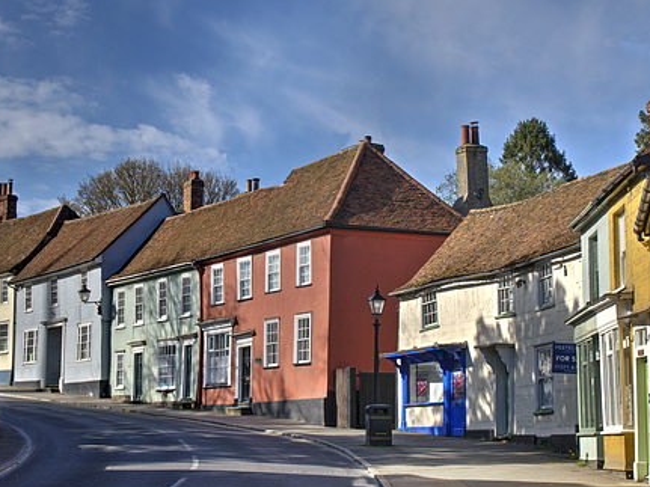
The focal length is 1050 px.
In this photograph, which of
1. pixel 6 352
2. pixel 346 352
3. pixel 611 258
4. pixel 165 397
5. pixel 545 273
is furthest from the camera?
pixel 6 352

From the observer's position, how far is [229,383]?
43.0 meters

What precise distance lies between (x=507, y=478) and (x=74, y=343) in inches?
1410

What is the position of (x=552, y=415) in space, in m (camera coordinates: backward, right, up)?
(-28.26, 6.04, -4.56)

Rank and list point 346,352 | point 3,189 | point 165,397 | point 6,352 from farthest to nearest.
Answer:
point 3,189 > point 6,352 > point 165,397 > point 346,352

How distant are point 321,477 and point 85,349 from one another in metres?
33.4

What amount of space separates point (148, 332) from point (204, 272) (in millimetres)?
5119

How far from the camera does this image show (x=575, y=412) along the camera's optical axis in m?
27.2

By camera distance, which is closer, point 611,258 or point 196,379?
point 611,258

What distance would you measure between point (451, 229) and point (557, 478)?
20584 millimetres

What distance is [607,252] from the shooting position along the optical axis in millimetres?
23094

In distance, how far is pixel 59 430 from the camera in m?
31.2

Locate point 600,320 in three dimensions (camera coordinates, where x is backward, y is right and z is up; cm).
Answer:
(-2297, 595, -166)

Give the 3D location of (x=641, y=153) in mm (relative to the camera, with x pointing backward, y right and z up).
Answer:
(-19401, 5769, 1653)

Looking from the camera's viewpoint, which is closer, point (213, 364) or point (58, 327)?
point (213, 364)

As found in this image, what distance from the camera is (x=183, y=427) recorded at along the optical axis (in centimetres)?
3333

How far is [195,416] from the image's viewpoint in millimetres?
39143

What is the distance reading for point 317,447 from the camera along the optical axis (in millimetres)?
28368

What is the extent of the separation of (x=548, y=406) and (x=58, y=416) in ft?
56.6

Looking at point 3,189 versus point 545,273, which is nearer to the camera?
point 545,273

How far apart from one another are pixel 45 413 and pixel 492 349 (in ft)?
54.4

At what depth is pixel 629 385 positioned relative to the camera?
21.6m

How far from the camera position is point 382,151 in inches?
1782
